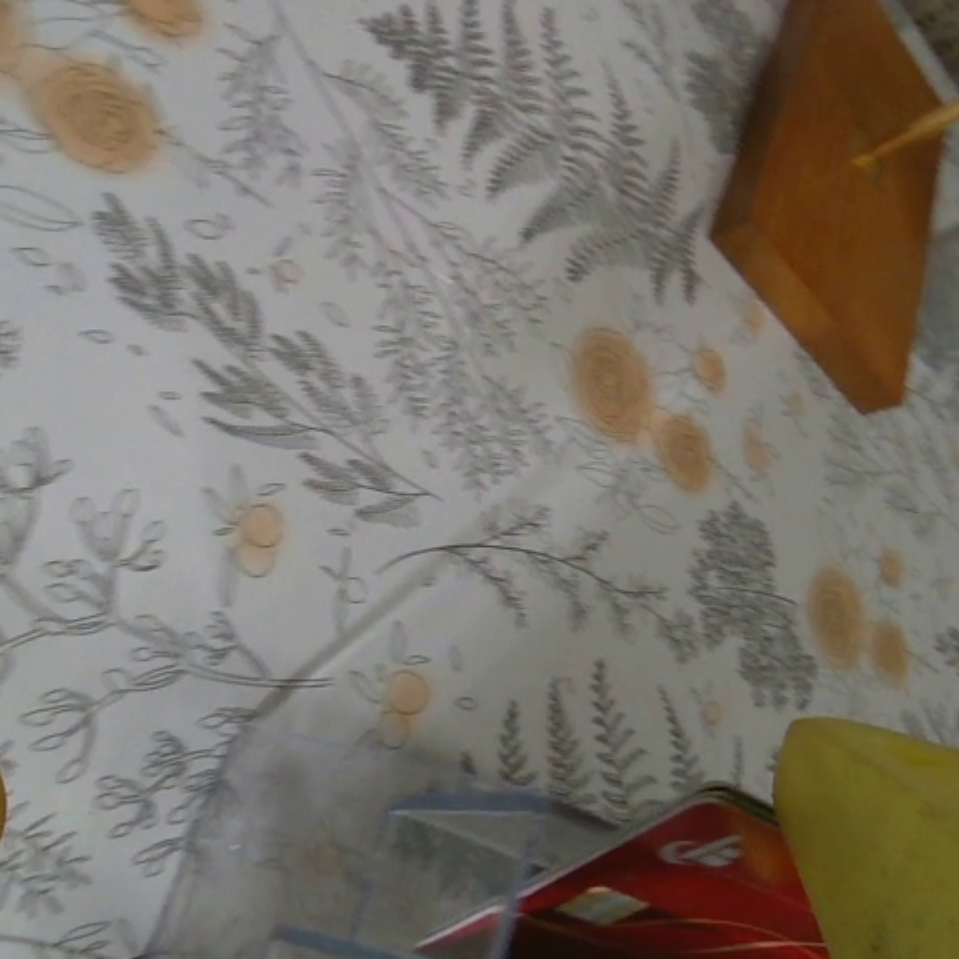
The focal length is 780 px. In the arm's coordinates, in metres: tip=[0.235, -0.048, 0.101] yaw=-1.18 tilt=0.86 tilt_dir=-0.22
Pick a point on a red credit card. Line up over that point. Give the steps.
Red credit card: at (700, 884)
Spot straight below the gripper: (155, 720)
Offset right in the image ≈ 0.041 m
Offset up in the image ≈ -0.017 m
Image right, in the arm's axes = (cos(yaw), sin(yaw)) = (cos(-1.18), sin(-1.18)) = (0.381, -0.925)
Image up, in the arm's axes = (-sin(yaw), cos(yaw)) = (0.925, 0.381)
Move = offset right × image right + offset up × image up = 0.041 × (0.381, -0.925) + (-0.017) × (0.925, 0.381) = (0.000, -0.044) m
New position = tip + move = (0.235, -0.048) + (0.000, -0.044) = (0.235, -0.092) m
Distance to move = √(0.000² + (-0.044)²) = 0.044 m
Lined up before moving (within 0.02 m)? 0.044 ≥ 0.02, so no
